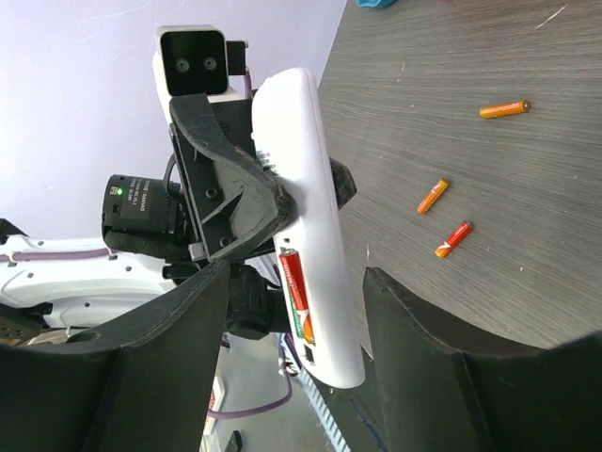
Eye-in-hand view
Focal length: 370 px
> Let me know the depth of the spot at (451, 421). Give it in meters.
about 0.065 m
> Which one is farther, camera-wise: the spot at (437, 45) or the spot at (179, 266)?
the spot at (437, 45)
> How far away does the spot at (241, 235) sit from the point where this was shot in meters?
about 0.193 m
